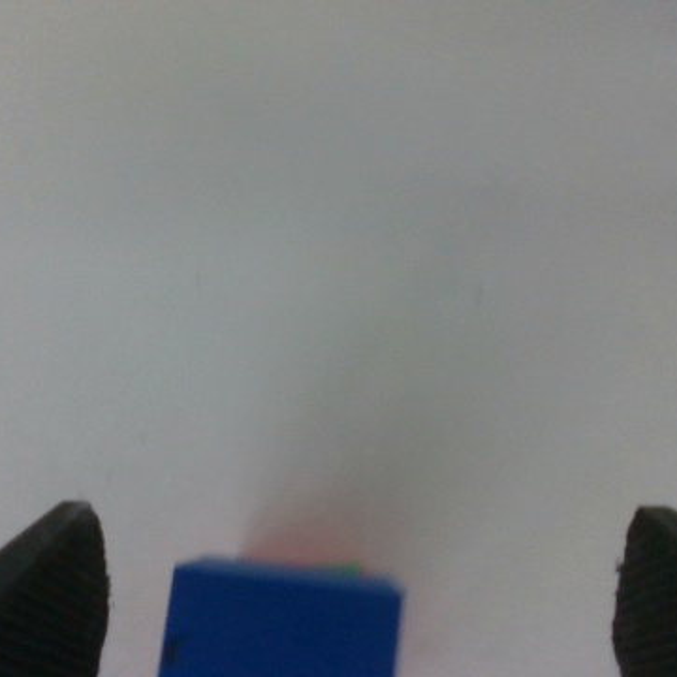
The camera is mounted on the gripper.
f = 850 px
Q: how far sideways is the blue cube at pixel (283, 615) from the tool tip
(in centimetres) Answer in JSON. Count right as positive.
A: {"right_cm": -1.3}
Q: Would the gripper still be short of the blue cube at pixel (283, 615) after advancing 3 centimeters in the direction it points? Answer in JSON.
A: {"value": true}
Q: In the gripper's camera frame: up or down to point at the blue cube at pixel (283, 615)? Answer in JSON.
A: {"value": "down"}
